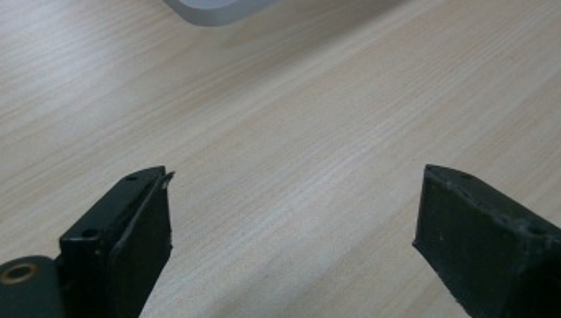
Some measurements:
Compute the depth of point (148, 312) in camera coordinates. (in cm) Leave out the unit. 12.1
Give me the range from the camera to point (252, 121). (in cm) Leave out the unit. 17.4
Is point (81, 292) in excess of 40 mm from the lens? yep
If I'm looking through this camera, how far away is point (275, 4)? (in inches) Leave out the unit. 9.2
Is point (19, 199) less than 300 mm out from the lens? yep
